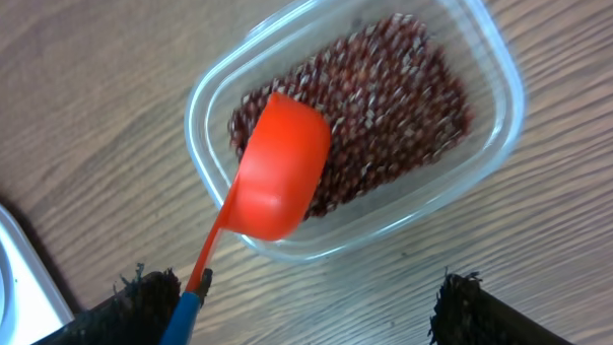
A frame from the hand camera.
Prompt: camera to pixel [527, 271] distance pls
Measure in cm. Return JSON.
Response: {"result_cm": 22.9}

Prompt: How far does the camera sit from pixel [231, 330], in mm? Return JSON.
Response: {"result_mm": 259}

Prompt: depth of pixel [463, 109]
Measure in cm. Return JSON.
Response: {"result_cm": 18.1}

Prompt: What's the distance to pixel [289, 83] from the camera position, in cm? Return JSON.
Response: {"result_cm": 20.3}

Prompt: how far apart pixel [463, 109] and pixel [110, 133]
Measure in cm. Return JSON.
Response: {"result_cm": 25.0}

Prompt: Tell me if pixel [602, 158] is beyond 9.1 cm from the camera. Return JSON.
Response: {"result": true}

